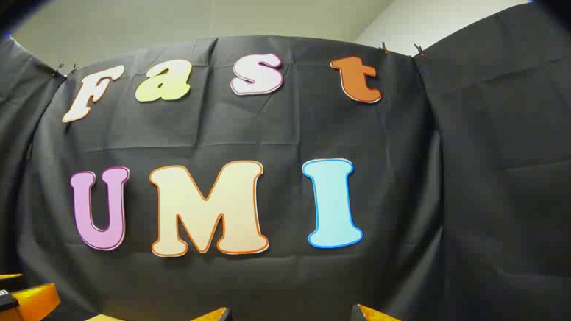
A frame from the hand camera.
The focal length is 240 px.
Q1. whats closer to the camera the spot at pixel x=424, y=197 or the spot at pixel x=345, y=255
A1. The spot at pixel x=345, y=255.

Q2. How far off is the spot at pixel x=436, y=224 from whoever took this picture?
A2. 28.1 inches.

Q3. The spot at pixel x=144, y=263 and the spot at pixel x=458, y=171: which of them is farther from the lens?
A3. The spot at pixel x=458, y=171.

